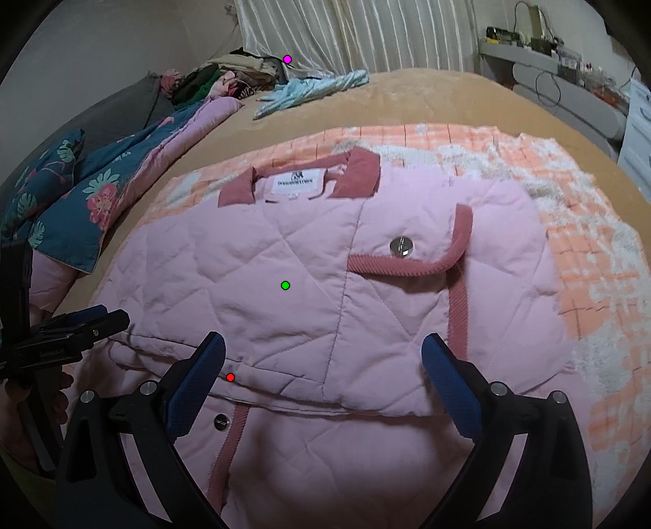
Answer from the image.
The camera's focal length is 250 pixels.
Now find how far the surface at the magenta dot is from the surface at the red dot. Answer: ~2.698 metres
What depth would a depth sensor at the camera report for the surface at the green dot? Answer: ~0.157 metres
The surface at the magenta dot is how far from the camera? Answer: ~1.800 metres
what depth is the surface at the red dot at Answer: ~0.148 metres
